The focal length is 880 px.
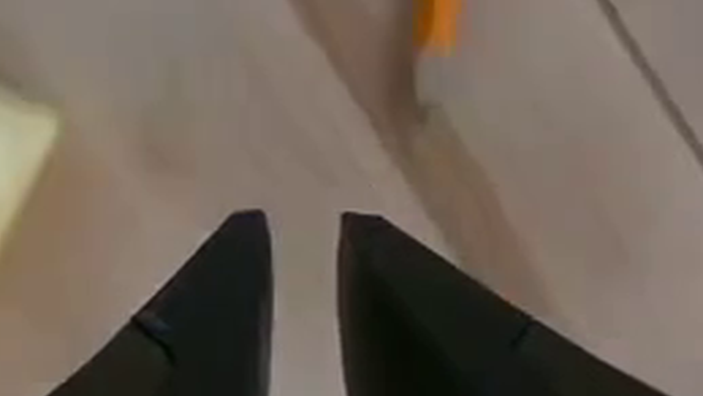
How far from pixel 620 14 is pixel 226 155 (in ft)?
0.236

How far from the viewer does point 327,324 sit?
161 millimetres

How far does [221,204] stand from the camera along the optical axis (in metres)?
0.157

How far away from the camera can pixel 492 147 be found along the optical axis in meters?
0.158

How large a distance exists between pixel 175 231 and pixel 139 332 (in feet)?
0.286

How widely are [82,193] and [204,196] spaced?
0.022 m

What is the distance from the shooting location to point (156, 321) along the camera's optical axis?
0.075m

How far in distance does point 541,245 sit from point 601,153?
19 millimetres

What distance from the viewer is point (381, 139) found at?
0.514 ft

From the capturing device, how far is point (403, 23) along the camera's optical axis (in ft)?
0.505

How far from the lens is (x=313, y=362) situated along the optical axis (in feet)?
0.532

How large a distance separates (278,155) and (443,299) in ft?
0.253

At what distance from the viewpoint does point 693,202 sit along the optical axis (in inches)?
6.32

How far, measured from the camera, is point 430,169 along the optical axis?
6.22 inches

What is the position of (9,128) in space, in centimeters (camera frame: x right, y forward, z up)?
(-5.7, 14.1, 1.1)

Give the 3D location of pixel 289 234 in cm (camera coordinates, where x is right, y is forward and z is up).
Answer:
(-1.2, 15.9, -0.6)

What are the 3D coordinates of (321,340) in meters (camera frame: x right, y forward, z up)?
(-0.006, 0.162, -0.025)

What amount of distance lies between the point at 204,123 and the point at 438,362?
0.090 meters
